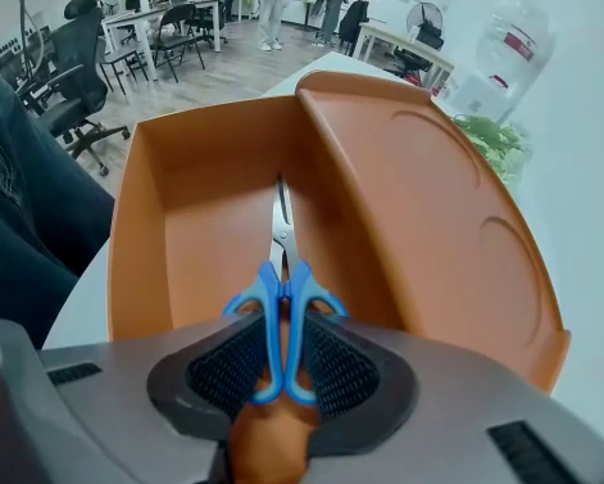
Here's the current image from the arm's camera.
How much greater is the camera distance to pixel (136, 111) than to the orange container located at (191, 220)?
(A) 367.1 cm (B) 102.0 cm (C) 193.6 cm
B
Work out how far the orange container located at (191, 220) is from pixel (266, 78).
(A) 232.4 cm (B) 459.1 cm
A
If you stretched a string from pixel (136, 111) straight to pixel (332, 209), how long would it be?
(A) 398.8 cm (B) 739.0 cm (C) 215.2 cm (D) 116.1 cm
C
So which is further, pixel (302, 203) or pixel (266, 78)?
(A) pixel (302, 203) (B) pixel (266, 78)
B
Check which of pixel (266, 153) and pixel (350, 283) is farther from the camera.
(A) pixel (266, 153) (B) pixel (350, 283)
A
